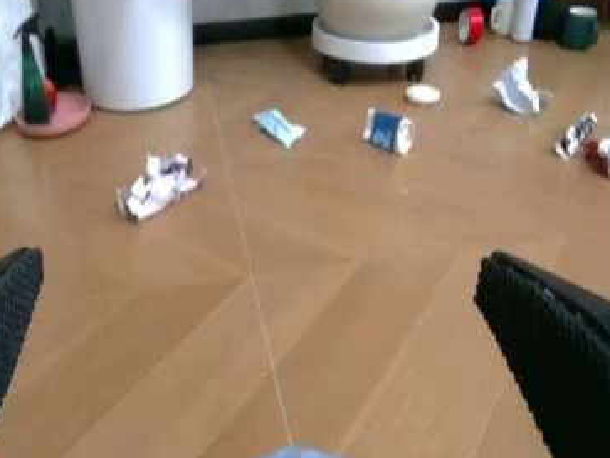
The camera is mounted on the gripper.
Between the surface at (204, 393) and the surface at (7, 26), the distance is 1.10 metres.
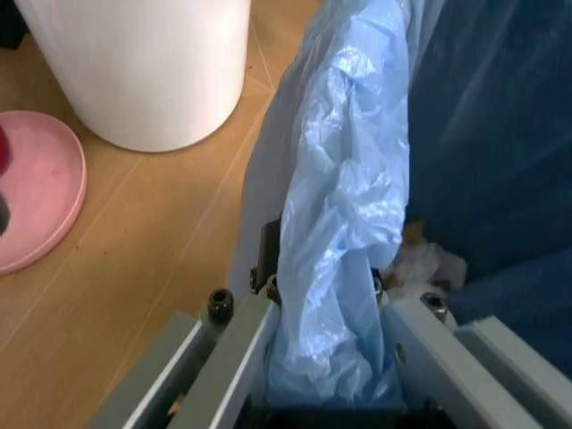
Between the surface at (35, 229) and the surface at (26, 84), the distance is 0.24 metres.
